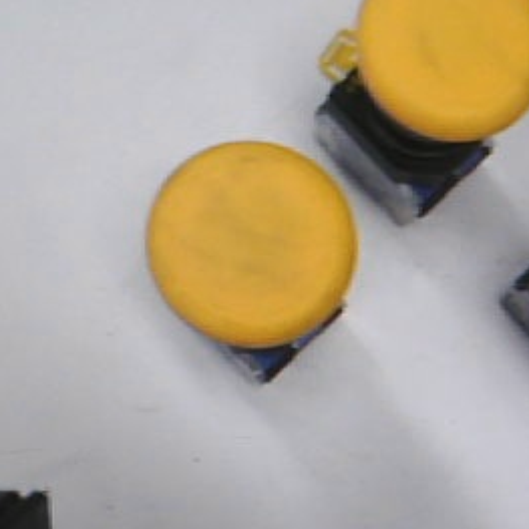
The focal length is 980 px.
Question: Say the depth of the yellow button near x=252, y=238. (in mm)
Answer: 176

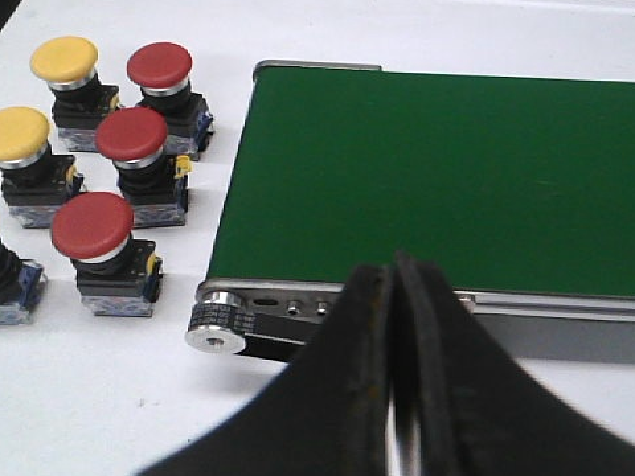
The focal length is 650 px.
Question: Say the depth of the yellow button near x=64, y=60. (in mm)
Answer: 390

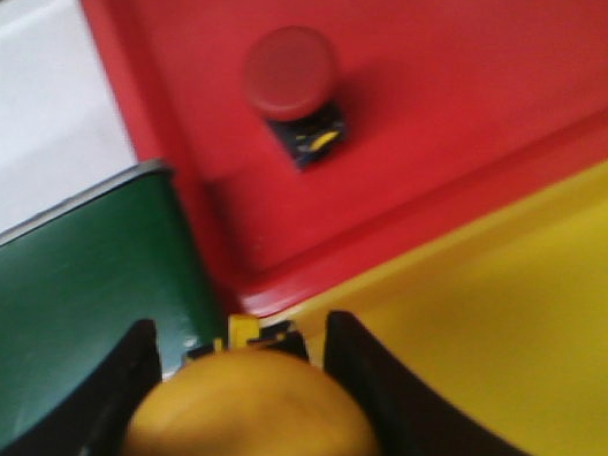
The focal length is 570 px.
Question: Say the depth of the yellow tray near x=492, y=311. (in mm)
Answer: 261

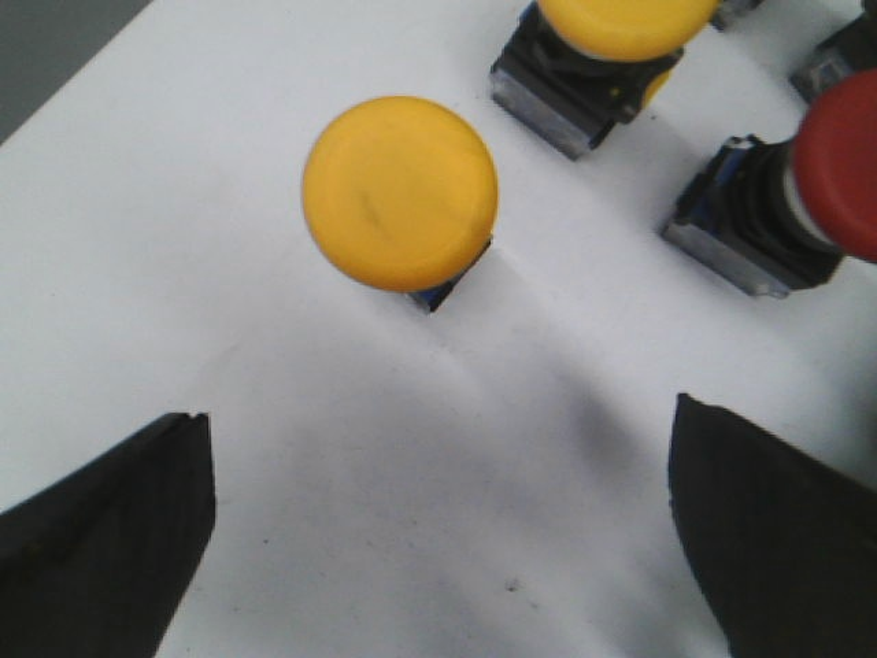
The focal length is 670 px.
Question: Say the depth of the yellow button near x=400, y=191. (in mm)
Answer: 127

